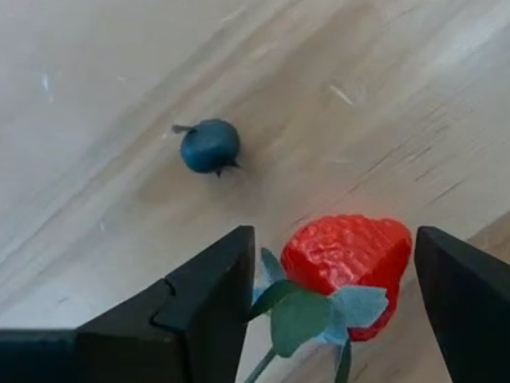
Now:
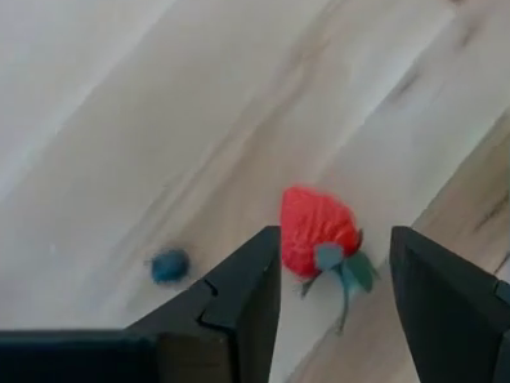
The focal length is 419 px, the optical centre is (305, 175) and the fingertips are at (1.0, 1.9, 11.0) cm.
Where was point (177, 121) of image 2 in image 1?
out of view
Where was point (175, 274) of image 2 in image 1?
[219, 158]
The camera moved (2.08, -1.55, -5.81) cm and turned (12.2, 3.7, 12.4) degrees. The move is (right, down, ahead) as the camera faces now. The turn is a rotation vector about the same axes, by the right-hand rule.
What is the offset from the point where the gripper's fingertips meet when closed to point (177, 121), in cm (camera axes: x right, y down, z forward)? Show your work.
Match in image 1: out of view, so can't triangulate
Depth by eye ≈ 17.2 cm
Right of the camera = (x - centre x) × depth / focal length = (177 - 305) × 17.2 / 419 = -5.3 cm
Down from the camera = (y - centre y) × depth / focal length = (121 - 175) × 17.2 / 419 = -2.2 cm
Offset = (right, down, depth) - fingertips = (-5.3, -2.2, 17.2) - (1.0, 1.9, 11.0) = (-6.3, -4.1, 6.2) cm
Between the fingers? no
